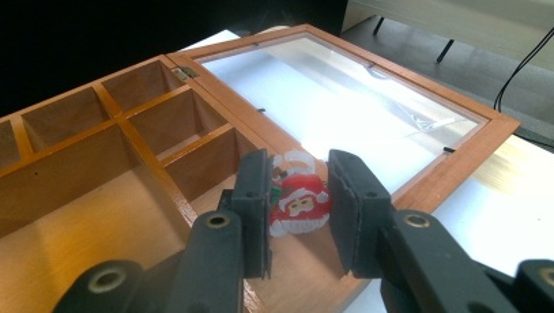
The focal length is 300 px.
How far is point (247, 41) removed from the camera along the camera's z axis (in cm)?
32.8

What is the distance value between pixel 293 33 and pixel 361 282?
12.00 inches

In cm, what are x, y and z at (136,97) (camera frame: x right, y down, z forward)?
(-13.6, -5.7, 28.3)

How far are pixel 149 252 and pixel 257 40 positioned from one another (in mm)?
250

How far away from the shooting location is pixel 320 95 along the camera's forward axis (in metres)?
0.30

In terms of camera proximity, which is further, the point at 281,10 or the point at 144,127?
the point at 281,10

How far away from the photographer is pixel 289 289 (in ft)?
0.60

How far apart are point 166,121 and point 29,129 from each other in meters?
0.10

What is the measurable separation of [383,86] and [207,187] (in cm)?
19.5

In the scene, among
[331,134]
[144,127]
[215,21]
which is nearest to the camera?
[144,127]

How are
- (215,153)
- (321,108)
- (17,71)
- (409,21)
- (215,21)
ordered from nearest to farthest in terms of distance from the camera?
(215,153) → (321,108) → (17,71) → (215,21) → (409,21)

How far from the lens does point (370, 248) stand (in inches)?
3.02

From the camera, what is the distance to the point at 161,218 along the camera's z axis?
21.7 cm

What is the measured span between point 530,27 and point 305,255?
130.0 cm

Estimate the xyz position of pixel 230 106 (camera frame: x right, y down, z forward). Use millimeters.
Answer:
(-36, -38, 226)

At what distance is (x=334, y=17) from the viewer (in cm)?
128.2

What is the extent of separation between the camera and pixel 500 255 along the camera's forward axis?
191 millimetres

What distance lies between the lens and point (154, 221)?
0.707 ft

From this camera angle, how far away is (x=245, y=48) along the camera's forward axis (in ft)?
1.05

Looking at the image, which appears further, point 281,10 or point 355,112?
point 281,10

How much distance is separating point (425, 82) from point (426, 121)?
57 millimetres

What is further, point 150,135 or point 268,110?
point 268,110

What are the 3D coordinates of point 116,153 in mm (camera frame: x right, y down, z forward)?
(-127, -3, 231)
